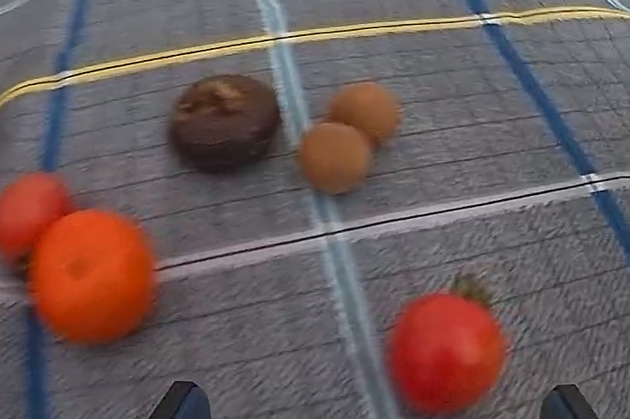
Prompt: Verify: width of the red tomato located at (445, 351) > 0.05 metres?
Response: No.

Prompt: Find the depth of the red tomato located at (445, 351). A rough figure will do.
Response: Roughly 0.13 metres.

Prompt: What's the depth to the dark brown fruit located at (224, 121)? A rough figure will do.
Response: Roughly 0.17 metres.

